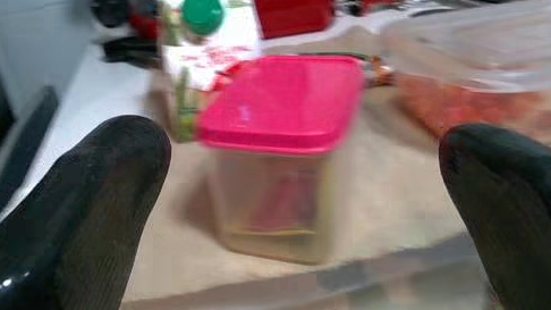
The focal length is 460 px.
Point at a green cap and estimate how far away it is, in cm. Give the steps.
Pixel: (202, 11)
Endpoints: (181, 12), (222, 12)
Size in pixels = 222 − 181 = 41 px
Physical size ≈ 2.6 cm
Distance from the camera = focal length × physical size / size in pixels = 460 × 2.6 / 41 = 29.2 cm
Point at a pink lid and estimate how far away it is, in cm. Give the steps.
Pixel: (290, 103)
Endpoints: (211, 105), (357, 105)
Size in pixels = 357 − 211 = 146 px
Physical size ≈ 6.9 cm
Distance from the camera = focal length × physical size / size in pixels = 460 × 6.9 / 146 = 21.7 cm
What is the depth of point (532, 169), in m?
0.072
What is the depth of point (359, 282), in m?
0.216
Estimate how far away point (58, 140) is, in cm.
34.6
